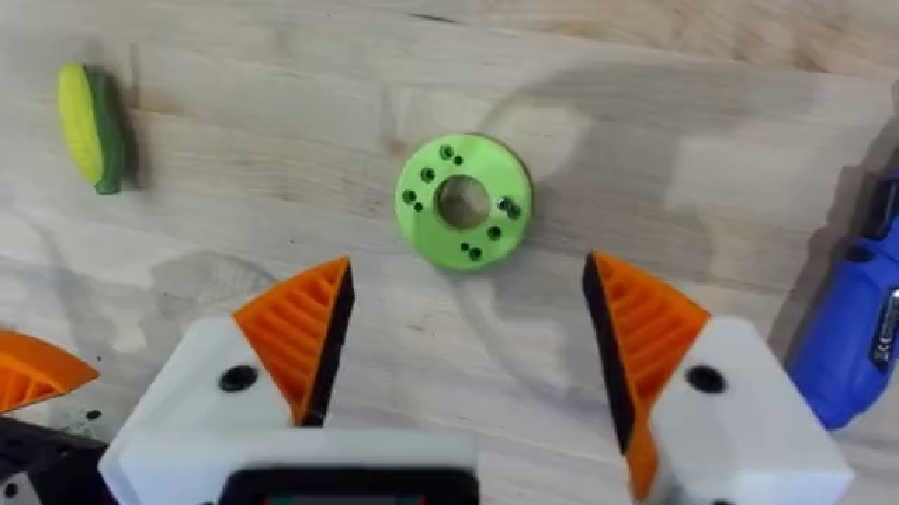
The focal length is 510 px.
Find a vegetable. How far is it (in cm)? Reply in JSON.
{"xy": [92, 126], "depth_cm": 35.2}
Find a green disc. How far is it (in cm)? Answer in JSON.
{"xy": [461, 201], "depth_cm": 35.0}
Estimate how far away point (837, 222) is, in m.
0.315
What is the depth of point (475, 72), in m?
0.332
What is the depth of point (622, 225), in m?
0.337
